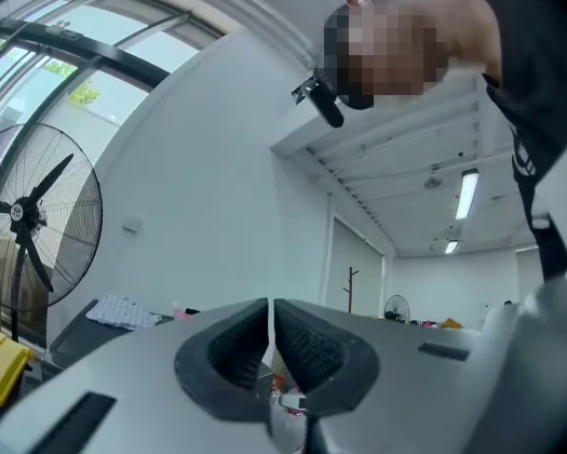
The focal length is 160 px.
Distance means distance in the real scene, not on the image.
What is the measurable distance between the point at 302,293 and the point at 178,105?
7.390ft

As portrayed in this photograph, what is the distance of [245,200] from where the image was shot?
141.6 cm

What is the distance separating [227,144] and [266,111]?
2.600 ft

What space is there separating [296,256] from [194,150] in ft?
4.720

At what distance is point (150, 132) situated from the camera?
0.870 m

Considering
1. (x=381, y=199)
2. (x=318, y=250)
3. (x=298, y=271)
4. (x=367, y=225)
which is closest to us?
(x=298, y=271)

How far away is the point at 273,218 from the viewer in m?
1.624

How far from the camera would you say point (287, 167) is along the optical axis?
6.010 feet

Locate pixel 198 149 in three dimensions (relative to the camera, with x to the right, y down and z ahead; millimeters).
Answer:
(-690, -627, 1135)

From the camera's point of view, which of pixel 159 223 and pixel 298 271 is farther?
pixel 298 271

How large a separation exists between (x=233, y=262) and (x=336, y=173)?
197.3 centimetres

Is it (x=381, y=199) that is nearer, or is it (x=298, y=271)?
(x=298, y=271)

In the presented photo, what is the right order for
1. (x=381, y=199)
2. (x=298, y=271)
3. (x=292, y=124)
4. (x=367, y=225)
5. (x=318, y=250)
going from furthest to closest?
(x=367, y=225) → (x=381, y=199) → (x=318, y=250) → (x=298, y=271) → (x=292, y=124)

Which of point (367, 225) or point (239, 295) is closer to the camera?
point (239, 295)

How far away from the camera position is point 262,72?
5.660ft

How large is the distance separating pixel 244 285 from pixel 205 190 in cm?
85.0

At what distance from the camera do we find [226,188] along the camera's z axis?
4.233 feet

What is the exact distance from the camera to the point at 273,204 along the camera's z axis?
1640 mm

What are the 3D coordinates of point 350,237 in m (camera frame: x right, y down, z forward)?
(1.225, 0.195, 2.899)

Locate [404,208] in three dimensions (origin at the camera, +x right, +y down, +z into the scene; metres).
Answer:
(2.399, -0.341, 2.848)

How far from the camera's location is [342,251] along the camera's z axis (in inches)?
104.44

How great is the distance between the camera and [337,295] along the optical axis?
2.446 m

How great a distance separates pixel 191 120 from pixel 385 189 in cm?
285.6
